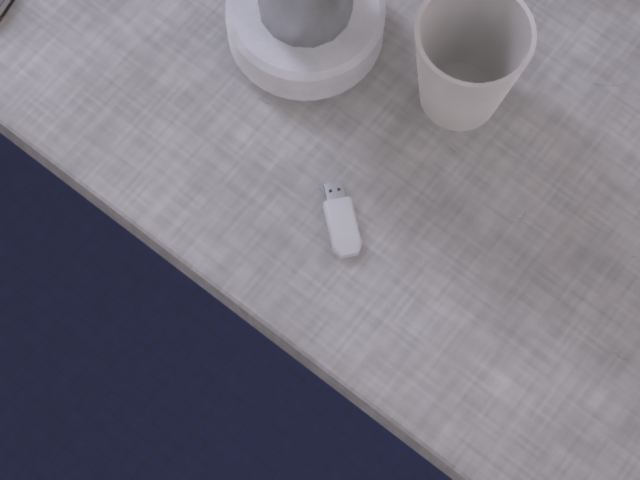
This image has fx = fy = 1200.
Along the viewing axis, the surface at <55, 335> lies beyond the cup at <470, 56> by 868 mm.
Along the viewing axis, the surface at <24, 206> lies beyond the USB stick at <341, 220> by 963 mm.
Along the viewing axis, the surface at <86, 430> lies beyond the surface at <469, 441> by 894 mm.
